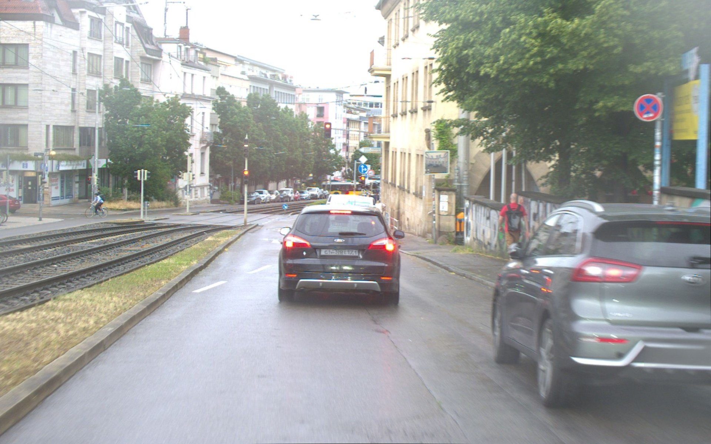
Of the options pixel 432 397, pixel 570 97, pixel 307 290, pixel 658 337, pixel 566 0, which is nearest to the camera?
pixel 658 337

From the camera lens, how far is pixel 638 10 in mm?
23514

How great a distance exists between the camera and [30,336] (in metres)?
12.0

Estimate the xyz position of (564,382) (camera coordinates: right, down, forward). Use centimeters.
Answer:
(150, 116, 896)

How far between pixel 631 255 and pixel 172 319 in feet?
26.9

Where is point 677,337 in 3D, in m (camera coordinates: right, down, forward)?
(2.23, 0.82, 8.72)

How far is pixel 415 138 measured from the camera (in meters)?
64.2

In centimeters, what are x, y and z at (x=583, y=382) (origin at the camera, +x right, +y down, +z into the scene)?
(159, 114, 879)

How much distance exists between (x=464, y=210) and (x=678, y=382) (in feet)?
130

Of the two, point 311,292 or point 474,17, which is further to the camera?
point 474,17

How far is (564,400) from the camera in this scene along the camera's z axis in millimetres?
9038

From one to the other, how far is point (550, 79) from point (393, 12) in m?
54.3

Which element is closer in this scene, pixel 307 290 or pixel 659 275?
pixel 659 275

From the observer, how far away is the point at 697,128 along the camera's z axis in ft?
75.5

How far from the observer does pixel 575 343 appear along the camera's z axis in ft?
29.1

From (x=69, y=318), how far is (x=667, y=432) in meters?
7.37

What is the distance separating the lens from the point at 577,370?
8.72m

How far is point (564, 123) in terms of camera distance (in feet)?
86.1

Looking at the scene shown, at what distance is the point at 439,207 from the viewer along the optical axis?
53.7m

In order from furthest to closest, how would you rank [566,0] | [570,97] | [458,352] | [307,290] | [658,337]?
[570,97], [566,0], [307,290], [458,352], [658,337]

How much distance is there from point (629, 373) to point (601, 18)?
14737 mm

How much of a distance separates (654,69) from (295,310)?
30.4 feet

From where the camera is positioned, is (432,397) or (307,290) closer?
(432,397)
